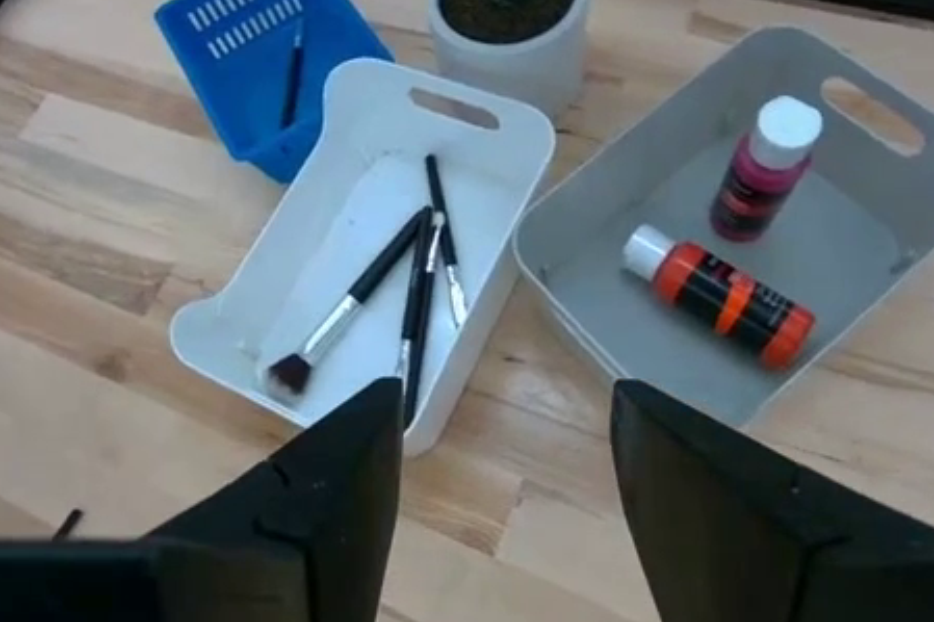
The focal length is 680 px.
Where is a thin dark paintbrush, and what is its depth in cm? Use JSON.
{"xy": [300, 50], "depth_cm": 49.2}
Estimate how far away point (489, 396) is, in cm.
37.9
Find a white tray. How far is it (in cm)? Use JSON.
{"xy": [358, 186], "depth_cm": 44.0}
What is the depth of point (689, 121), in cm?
37.2
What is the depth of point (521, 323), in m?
0.39
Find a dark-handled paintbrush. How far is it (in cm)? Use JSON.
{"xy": [290, 371], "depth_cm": 38.5}
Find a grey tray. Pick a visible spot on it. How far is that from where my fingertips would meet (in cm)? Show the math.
Where the fingertips would meet: pixel (511, 406), depth ≈ 10.9 cm
Grey tray: pixel (883, 202), depth ≈ 36.7 cm
Forward = object depth − fingertip depth = 36.7 − 10.9 = 25.8 cm
Right of the fingertips ≈ 22.9 cm
Down from the fingertips ≈ -6.7 cm
Straight-line distance = √(forward² + right² + down²) = √(25.8² + 22.9² + (-6.7)²) = 35.1 cm
